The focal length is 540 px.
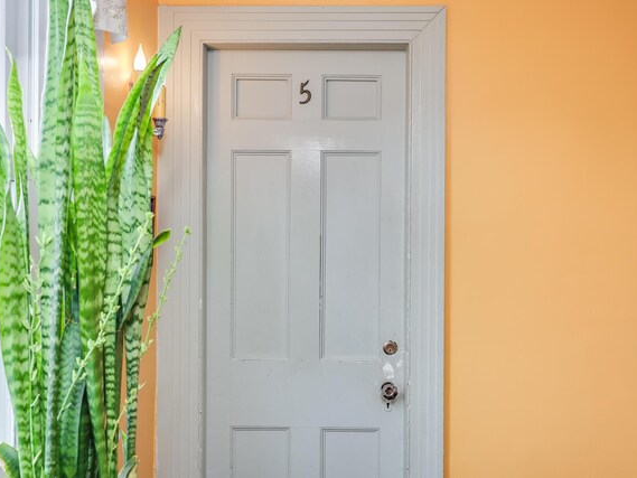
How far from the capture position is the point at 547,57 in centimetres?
187

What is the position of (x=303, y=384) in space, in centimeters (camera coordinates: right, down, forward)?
(-5, 53, 195)

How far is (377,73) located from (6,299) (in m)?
1.51

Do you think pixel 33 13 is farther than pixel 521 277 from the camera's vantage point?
No

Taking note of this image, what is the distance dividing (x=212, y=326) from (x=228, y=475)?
0.54m

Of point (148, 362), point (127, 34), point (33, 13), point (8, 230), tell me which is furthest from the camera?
point (148, 362)

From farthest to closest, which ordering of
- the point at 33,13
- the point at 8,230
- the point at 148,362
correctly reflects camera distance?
the point at 148,362, the point at 33,13, the point at 8,230

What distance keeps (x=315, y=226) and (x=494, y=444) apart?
981mm

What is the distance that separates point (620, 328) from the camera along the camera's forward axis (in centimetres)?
187

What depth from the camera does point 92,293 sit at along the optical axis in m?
0.85

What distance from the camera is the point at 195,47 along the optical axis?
73.6 inches

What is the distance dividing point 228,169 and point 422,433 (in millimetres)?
1153

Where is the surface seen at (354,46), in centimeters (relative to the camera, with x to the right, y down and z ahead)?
(13, -68, 191)

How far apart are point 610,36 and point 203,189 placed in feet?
4.94

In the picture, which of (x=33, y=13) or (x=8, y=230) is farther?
(x=33, y=13)

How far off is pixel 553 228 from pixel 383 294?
2.06 ft

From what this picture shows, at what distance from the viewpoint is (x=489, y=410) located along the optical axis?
1.87 metres

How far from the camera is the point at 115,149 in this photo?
3.10ft

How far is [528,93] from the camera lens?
1878 millimetres

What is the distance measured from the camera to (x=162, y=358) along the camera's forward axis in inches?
73.5

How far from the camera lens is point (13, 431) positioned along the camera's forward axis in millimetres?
1182

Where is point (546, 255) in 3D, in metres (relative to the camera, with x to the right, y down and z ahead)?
(0.79, 0.06, 1.87)

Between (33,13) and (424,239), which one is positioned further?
(424,239)
